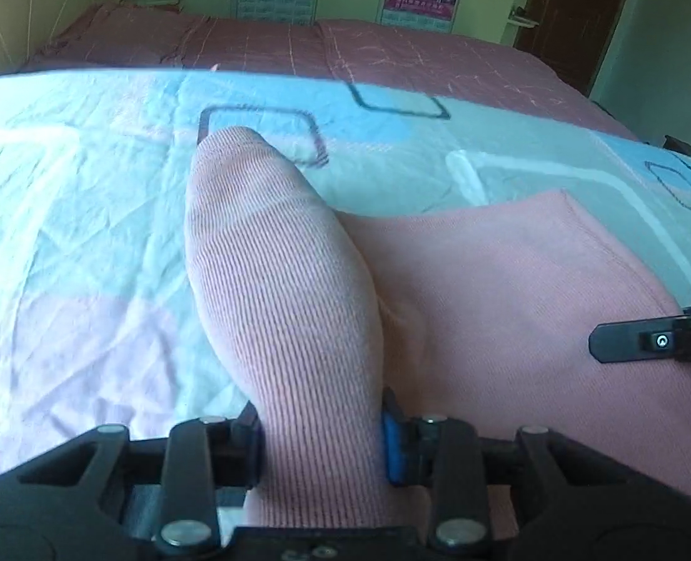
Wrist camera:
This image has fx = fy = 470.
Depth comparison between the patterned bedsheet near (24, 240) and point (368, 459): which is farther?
patterned bedsheet near (24, 240)
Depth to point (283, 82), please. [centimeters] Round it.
48
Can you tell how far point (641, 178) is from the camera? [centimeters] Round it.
50
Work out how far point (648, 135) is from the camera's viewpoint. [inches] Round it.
107
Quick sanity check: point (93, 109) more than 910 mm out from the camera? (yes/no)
no
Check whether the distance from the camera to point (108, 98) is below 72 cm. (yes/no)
yes
